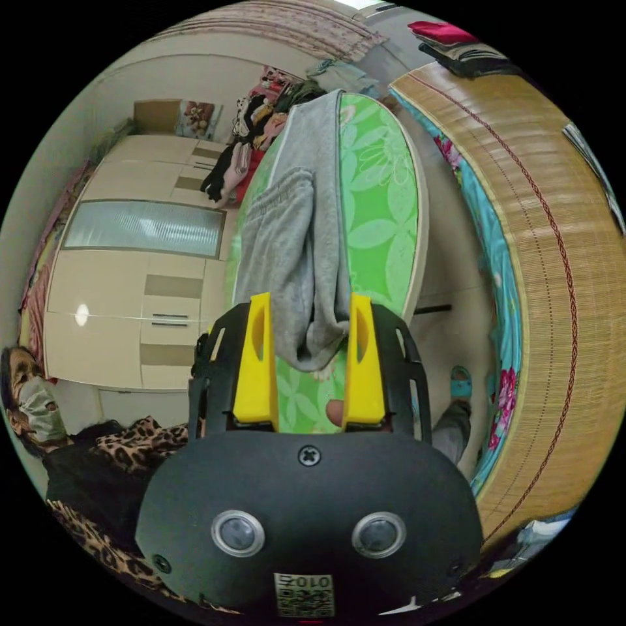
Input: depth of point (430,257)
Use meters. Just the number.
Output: 0.890
